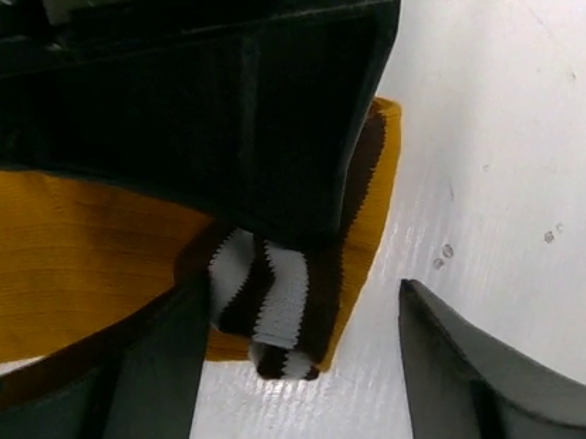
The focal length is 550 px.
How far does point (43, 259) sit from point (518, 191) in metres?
0.149

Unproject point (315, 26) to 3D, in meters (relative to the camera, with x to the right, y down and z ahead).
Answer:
(0.004, -0.033, 0.095)

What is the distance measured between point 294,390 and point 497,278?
0.259 feet

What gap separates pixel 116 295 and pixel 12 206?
3.6 cm

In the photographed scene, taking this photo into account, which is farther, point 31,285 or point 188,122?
point 31,285

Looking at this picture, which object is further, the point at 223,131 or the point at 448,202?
the point at 448,202

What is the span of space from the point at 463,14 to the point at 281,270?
99 millimetres

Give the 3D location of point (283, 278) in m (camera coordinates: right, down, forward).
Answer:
(-0.002, 0.016, 0.147)

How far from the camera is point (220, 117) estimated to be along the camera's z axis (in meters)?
0.105

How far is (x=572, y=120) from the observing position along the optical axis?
0.603ft

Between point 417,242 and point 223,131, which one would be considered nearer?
point 223,131

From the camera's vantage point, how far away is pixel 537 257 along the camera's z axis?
7.45 inches

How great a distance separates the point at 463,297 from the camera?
0.610 feet

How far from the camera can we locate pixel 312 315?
14.9cm

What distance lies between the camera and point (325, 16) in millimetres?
80

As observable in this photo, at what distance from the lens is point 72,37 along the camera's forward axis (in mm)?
70

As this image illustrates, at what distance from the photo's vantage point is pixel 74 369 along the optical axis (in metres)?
0.086

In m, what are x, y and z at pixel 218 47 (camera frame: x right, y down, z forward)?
(-0.012, -0.029, 0.093)

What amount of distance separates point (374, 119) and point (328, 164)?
4.3cm

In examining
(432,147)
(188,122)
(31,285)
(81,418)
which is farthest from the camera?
(432,147)

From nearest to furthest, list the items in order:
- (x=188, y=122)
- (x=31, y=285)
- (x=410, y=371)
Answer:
(x=188, y=122) < (x=410, y=371) < (x=31, y=285)

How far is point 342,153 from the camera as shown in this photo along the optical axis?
0.399ft

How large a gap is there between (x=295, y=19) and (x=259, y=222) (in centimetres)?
6.1
